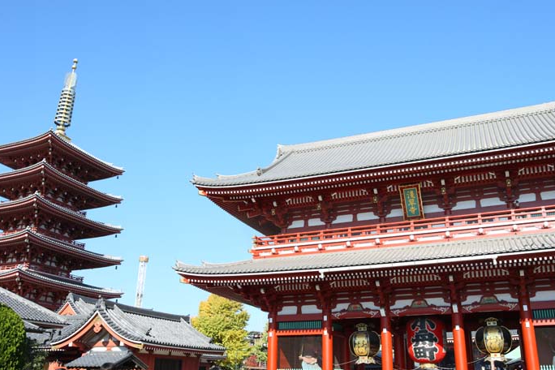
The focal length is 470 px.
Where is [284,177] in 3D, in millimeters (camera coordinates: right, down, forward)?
(367, -341, 22098)

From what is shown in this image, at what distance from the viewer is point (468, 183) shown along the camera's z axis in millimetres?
20006

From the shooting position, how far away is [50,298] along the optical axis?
131ft

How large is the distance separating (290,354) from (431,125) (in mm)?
15835

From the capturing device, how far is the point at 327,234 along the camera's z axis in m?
22.1

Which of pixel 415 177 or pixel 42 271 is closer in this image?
pixel 415 177

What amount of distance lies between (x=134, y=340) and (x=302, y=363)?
23.8 feet

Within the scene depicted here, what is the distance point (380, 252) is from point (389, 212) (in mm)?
2845

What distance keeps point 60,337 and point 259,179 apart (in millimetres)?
11420

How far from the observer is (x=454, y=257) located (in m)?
16.6

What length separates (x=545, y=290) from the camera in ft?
56.8

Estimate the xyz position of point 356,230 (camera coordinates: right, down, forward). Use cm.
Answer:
(373, 216, 2146)

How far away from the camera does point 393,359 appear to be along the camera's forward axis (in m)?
21.6

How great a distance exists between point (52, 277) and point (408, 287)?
1238 inches

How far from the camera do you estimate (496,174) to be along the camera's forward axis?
63.4 ft

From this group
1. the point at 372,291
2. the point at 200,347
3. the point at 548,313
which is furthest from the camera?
the point at 200,347

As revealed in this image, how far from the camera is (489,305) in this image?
715 inches

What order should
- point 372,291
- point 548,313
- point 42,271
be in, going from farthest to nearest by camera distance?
point 42,271
point 372,291
point 548,313

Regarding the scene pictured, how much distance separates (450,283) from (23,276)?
107 ft

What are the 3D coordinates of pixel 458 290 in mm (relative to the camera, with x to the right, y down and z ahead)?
(7526, 4415, 18657)

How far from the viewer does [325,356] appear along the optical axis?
19.8 m

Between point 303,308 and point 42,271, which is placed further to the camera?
point 42,271

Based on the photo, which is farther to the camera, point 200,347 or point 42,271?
point 42,271
